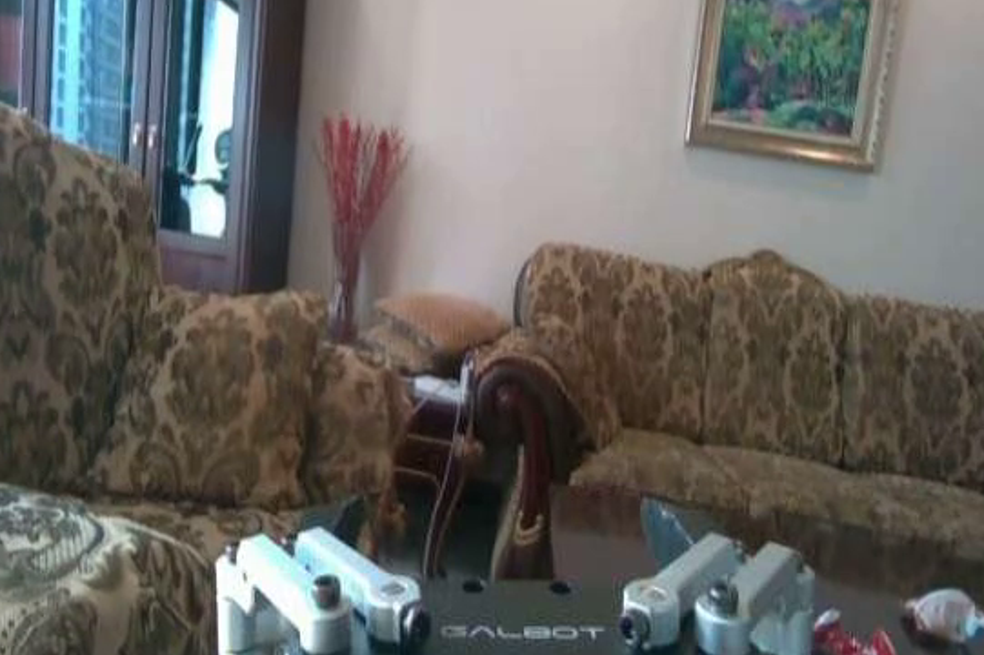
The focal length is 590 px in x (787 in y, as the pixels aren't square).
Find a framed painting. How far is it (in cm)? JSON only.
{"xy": [795, 51], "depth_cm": 257.4}
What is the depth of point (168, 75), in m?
2.512
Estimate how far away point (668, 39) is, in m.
2.655
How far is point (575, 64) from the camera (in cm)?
270.8
